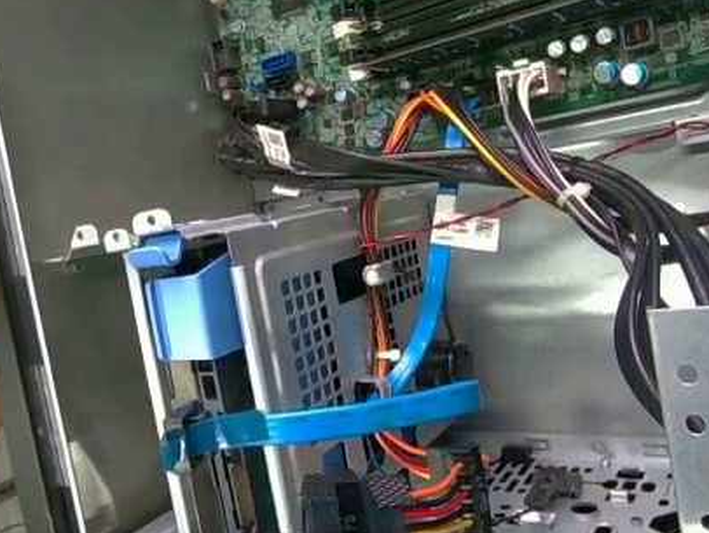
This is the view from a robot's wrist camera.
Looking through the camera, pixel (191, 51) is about 34.1 centimetres away.
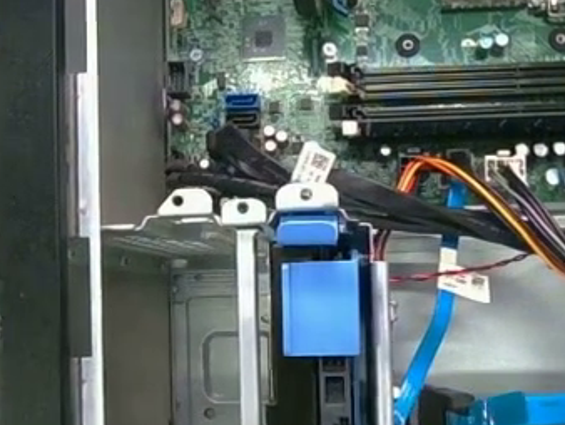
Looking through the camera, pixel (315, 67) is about 33.6 centimetres away.
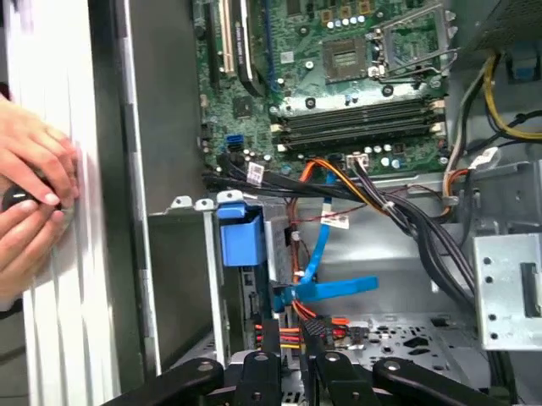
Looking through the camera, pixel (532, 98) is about 30.3 centimetres away.
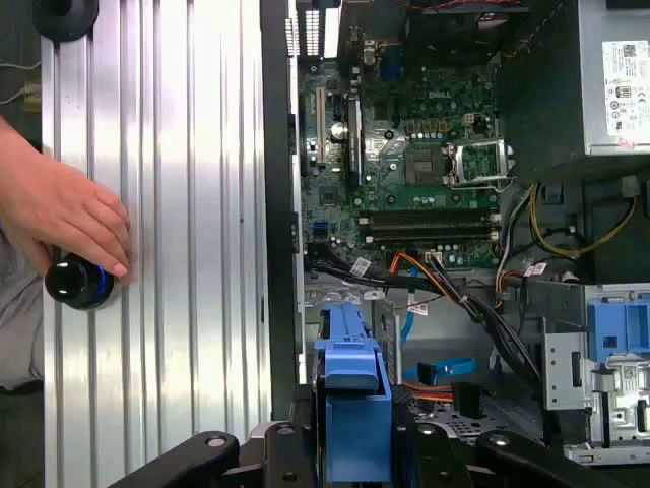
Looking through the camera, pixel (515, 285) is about 42.5 centimetres away.
